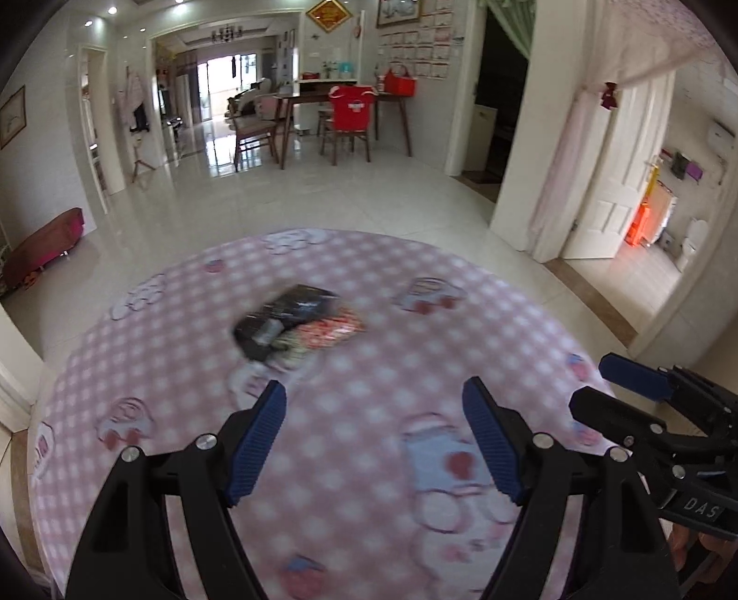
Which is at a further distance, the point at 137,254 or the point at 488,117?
the point at 488,117

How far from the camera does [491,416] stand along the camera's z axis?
85mm

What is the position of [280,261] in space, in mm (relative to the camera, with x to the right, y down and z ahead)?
(-96, -42, 299)

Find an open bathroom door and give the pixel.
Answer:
[618,182]

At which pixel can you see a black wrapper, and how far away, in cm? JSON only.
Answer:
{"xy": [287, 318], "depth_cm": 22.2}

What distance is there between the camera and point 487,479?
147mm

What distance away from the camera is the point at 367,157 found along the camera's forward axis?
8.611 ft

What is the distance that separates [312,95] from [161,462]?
2894mm

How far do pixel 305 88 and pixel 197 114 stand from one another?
2.463 meters

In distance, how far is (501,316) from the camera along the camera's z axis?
25.2cm

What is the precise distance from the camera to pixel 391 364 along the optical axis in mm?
212

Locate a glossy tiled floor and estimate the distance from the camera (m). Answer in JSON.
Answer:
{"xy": [323, 196], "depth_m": 2.005}

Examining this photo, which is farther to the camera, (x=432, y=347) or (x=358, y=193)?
(x=358, y=193)

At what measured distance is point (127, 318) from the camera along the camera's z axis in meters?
0.224

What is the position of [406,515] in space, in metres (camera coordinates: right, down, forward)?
(0.022, 0.126, 0.133)

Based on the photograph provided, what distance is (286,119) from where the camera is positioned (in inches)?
85.46

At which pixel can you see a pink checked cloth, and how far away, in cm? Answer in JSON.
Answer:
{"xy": [370, 369], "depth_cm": 20.8}

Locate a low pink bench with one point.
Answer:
(47, 248)

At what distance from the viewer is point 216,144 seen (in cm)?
336.7

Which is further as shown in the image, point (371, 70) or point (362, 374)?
point (371, 70)

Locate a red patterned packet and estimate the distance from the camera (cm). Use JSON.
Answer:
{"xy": [333, 330], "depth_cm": 22.2}

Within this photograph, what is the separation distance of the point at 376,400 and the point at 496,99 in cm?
298.4

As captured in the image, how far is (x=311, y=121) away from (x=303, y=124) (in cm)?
13.8
